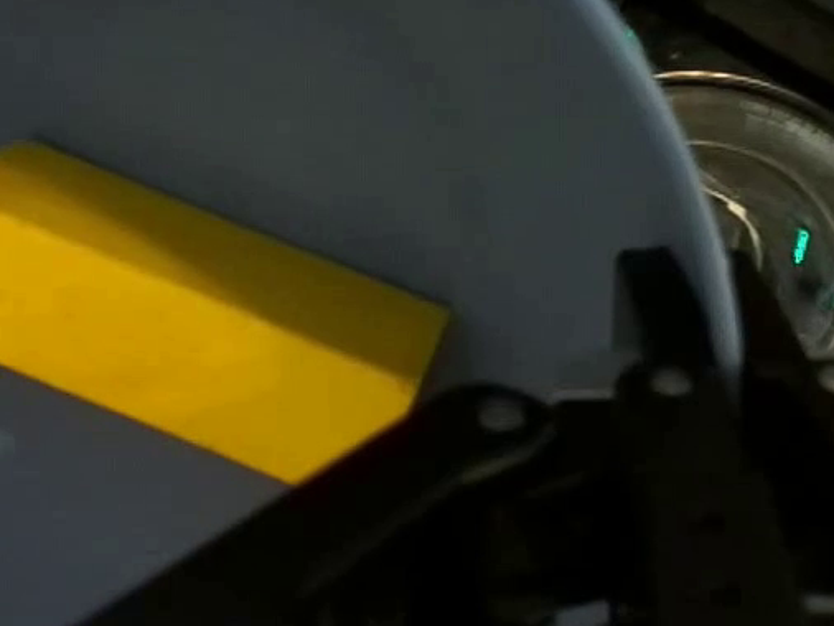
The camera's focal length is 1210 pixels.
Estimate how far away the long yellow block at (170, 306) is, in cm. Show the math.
True size ≈ 3.9 cm
Edge pixels: (125, 416), (209, 213)
Size in pixels = √((209 - 125)² + (416 - 213)²) = 220 px
Distance from the camera = focal length · true size / size in pixels = 1210 · 3.9 / 220 = 21.4 cm
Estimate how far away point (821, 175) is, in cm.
33.9
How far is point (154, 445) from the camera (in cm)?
23.5
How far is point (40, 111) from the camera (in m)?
0.22
